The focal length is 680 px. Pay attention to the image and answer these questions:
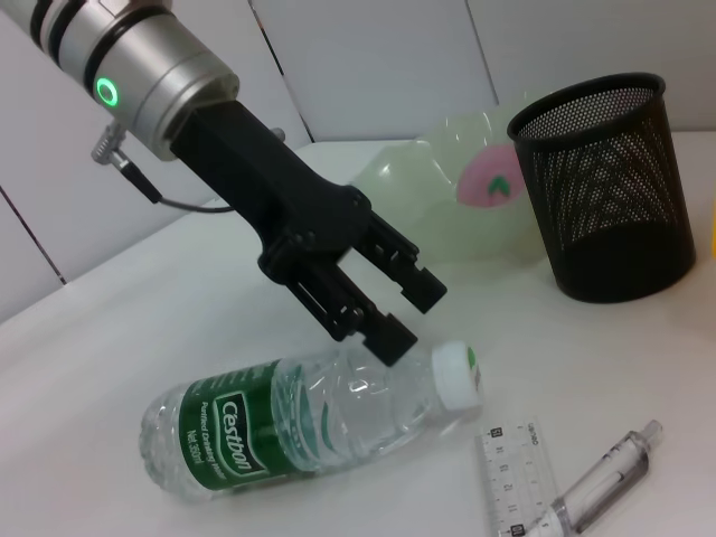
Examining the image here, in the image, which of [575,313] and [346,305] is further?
[575,313]

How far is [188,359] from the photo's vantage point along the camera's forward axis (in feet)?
1.754

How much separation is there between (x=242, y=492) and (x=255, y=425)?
6.2 cm

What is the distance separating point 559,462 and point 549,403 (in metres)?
0.040

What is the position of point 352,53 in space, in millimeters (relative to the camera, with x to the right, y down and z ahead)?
(-15, -266, 832)

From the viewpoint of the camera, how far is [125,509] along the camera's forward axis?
0.393 meters

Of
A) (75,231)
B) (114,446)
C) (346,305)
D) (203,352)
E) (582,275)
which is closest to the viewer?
(346,305)

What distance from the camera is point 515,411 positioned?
336mm

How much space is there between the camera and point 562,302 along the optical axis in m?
0.403

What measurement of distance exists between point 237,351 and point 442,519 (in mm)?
259

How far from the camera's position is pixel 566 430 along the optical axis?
0.311 metres

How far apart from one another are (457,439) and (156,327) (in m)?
0.376

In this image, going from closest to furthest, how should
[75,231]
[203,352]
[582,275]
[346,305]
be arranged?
[346,305] → [582,275] → [203,352] → [75,231]

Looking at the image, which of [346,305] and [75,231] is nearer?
[346,305]

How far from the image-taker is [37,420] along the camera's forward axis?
1.791ft

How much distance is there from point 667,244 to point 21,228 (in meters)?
0.759

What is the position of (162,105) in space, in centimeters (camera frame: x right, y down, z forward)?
(-9.4, -7.7, 31.7)

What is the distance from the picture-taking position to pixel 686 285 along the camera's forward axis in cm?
37.1

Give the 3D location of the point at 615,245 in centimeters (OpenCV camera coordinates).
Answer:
(13.5, -1.3, 36.6)

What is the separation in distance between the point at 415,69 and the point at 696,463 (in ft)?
1.898

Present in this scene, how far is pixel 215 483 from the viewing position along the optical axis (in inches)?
13.43

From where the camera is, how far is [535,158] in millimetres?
357

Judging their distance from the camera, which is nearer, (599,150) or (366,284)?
(599,150)
